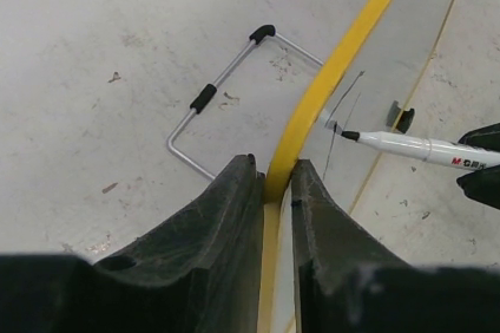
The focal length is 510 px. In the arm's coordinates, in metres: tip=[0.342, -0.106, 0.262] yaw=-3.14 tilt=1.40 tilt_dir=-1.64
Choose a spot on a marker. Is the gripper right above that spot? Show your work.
Marker: pixel (455, 156)
Going straight down, the gripper lands at: (274, 168)
Gap right in the picture ≈ 0.085 m
Gap up in the picture ≈ 0.026 m
Picture right, in the arm's axes = (cos(yaw), sin(yaw)) = (cos(-3.14), sin(-3.14)) = (-1.000, -0.002)
Picture up, in the arm's axes = (-sin(yaw), cos(yaw)) = (0.002, -1.000)
Move = gap right × picture right + gap up × picture up = 0.085 × (-1.000, -0.002) + 0.026 × (0.002, -1.000) = (-0.085, -0.026) m
New position = tip + move = (0.342, -0.106) + (-0.085, -0.026) = (0.257, -0.132) m
Length of the move = √((-0.085)² + (-0.026)²) = 0.089 m
Lined up (within 0.02 m)? 0.089 ≥ 0.02, so no
